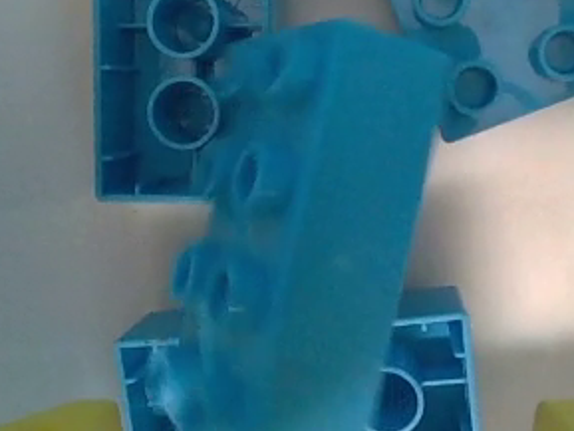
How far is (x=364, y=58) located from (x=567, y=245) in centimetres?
7.7

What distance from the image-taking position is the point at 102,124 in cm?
13.0

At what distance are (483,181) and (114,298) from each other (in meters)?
0.07

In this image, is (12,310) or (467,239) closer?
(12,310)

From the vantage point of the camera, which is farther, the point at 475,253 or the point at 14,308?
the point at 475,253

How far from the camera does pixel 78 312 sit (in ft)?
0.44

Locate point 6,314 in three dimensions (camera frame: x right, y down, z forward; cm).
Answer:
(-3.9, 1.4, 11.2)

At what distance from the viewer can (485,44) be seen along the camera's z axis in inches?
5.12

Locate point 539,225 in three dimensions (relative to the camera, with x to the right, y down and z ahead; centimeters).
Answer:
(5.0, 0.2, 15.4)

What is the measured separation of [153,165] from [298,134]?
0.05 metres

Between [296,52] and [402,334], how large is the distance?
0.07 meters

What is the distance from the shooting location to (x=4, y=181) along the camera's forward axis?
0.11 m

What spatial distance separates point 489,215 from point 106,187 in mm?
75

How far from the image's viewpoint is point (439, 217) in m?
0.16

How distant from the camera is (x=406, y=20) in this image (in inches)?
5.18

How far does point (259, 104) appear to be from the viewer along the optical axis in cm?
11.1

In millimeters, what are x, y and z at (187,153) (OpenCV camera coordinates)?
(-18, -11, 139)

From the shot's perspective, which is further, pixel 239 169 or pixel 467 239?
pixel 467 239

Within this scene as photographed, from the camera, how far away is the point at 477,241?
0.514 ft

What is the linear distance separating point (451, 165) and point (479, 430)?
5.0 centimetres

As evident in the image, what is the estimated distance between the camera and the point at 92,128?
143 millimetres
